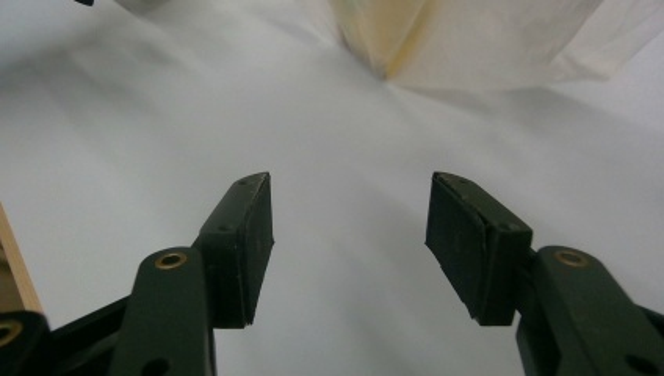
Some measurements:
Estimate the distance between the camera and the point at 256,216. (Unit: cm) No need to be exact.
~9 centimeters
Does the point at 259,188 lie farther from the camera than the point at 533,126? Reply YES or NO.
NO
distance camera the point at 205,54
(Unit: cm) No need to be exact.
~30 centimeters
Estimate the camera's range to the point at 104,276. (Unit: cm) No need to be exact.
~20 centimeters
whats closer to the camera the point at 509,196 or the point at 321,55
the point at 509,196
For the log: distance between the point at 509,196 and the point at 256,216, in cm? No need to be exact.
~14 centimeters
